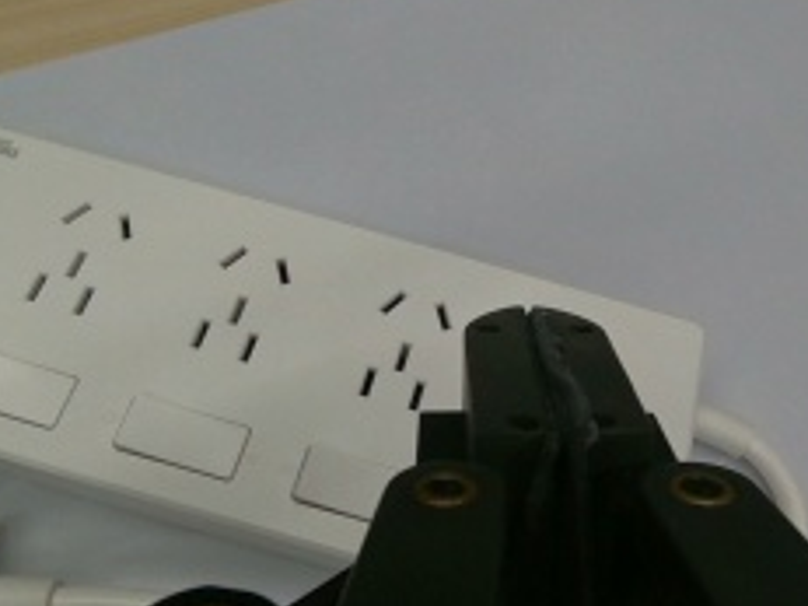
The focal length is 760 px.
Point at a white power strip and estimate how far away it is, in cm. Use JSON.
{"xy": [113, 324], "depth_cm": 19.0}
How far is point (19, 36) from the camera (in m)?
0.275
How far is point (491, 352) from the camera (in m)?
0.105
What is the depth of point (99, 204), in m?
0.203
